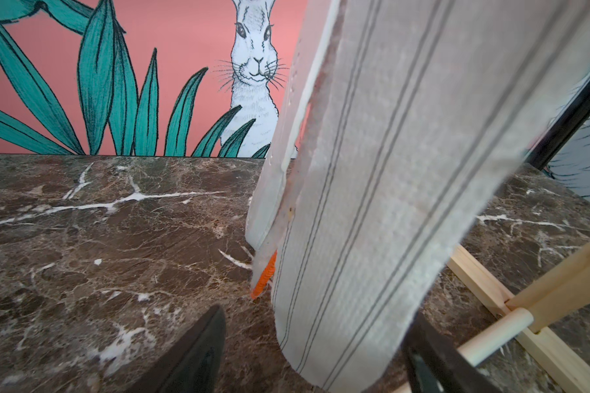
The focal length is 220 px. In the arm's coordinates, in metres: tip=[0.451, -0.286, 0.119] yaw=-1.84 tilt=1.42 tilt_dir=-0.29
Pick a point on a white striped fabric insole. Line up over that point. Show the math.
White striped fabric insole: at (391, 169)
Where the gripper would land: (286, 392)
Gap right in the image ≈ 0.010 m
Gap up in the image ≈ 0.001 m
Image right, in the arm's axes = (cos(yaw), sin(yaw)) = (cos(-1.84), sin(-1.84)) = (-0.266, -0.964)
Image up, in the arm's axes = (-sin(yaw), cos(yaw)) = (0.964, -0.266)
Move = gap right × image right + gap up × image up = 0.010 × (-0.266, -0.964) + 0.001 × (0.964, -0.266) = (-0.002, -0.010) m
Goal = tip + move = (0.451, -0.286) + (-0.002, -0.010) = (0.449, -0.296) m
Distance to move = √((-0.002)² + (-0.010)²) = 0.010 m
Lined up already (within 0.02 m)? 0.010 < 0.02, so yes
